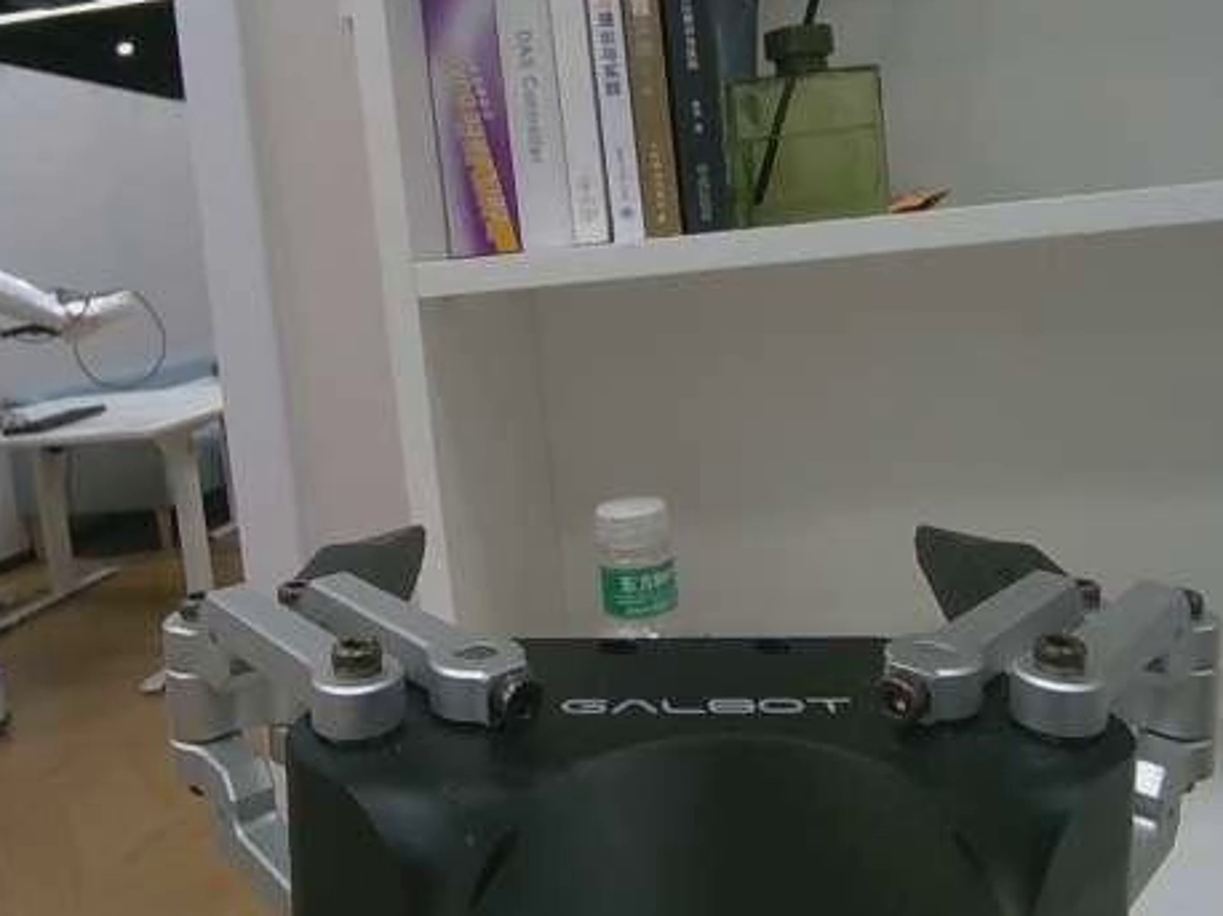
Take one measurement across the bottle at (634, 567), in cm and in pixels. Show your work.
True size ≈ 3.8 cm
Edges: (601, 571), (673, 564)
Apparent size = √((673 − 601)² + (571 − 564)²) = 72 px
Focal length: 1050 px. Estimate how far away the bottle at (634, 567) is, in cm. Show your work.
Distance = focal length × true size / apparent size = 1050 × 3.8 / 72 = 55.4 cm
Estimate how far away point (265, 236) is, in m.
0.817
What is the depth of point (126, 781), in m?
2.334
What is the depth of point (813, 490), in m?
0.758
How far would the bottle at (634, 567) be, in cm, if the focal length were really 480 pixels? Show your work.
Distance = focal length × true size / apparent size = 480 × 3.8 / 72 = 25.3 cm
